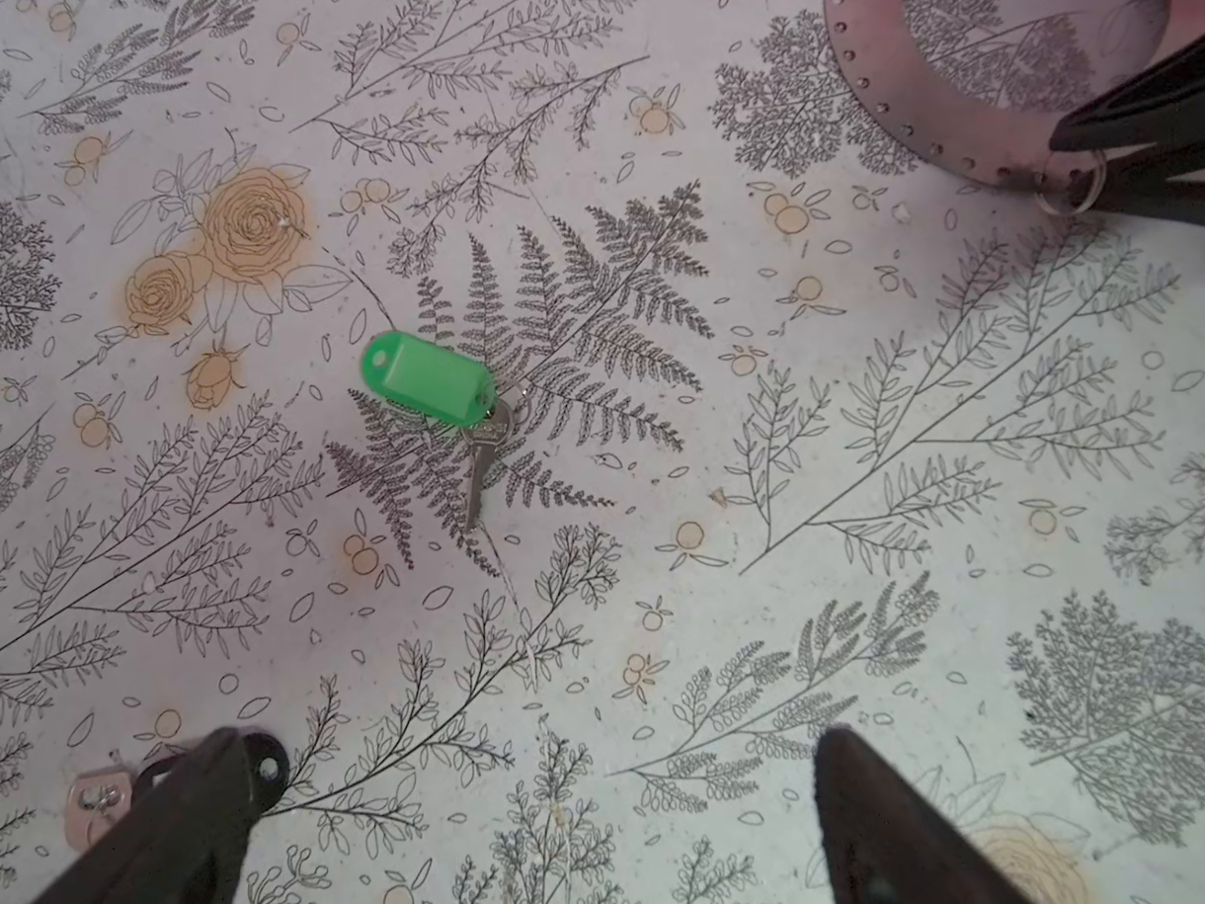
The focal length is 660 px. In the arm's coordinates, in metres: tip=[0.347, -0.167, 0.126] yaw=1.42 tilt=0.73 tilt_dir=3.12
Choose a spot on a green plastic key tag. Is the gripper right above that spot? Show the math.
Green plastic key tag: at (416, 374)
Going straight down, the gripper lands at: (570, 663)
Gap right in the image ≈ -0.051 m
Gap up in the image ≈ 0.087 m
Image right, in the arm's axes = (cos(yaw), sin(yaw)) = (cos(1.42), sin(1.42)) = (0.150, 0.989)
Image up, in the arm's axes = (-sin(yaw), cos(yaw)) = (-0.989, 0.150)
Move = gap right × image right + gap up × image up = -0.051 × (0.150, 0.989) + 0.087 × (-0.989, 0.150) = (-0.094, -0.037) m
Goal = tip + move = (0.347, -0.167) + (-0.094, -0.037) = (0.253, -0.204) m
Length of the move = √((-0.094)² + (-0.037)²) = 0.101 m
Lined up (within 0.02 m)? 0.101 ≥ 0.02, so no
